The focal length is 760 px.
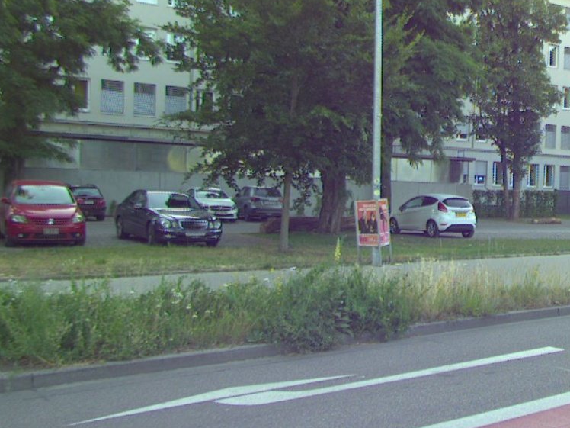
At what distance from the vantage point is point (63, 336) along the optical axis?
25.2 feet

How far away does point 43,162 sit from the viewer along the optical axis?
36.0 meters

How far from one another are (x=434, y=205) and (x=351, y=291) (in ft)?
55.6

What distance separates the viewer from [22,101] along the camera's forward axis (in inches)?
1266

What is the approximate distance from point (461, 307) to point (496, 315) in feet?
1.55

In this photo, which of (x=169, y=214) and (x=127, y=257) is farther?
(x=169, y=214)

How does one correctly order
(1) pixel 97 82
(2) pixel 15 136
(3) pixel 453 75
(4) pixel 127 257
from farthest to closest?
(1) pixel 97 82 > (2) pixel 15 136 > (3) pixel 453 75 > (4) pixel 127 257

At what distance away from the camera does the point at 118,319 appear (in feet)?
24.7

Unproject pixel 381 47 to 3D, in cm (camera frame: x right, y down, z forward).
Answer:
(208, -343, 1608)

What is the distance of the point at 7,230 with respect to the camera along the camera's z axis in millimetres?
19562

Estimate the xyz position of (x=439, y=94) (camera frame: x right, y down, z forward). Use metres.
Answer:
(4.58, -3.44, 22.07)

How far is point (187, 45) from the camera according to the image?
1691cm

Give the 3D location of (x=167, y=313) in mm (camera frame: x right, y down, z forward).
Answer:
(-1130, 948, 7918)

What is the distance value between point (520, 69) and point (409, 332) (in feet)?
111

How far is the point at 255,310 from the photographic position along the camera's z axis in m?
8.56

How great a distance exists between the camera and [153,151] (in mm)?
37723

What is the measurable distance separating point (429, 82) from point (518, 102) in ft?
65.4

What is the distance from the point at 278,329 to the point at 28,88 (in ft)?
91.7

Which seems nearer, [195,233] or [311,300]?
[311,300]

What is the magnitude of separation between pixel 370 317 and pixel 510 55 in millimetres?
35085

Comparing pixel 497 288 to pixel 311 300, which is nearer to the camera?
pixel 311 300

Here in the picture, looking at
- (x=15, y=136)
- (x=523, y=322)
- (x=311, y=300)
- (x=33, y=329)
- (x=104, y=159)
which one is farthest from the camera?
(x=104, y=159)

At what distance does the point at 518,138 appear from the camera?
41.6m
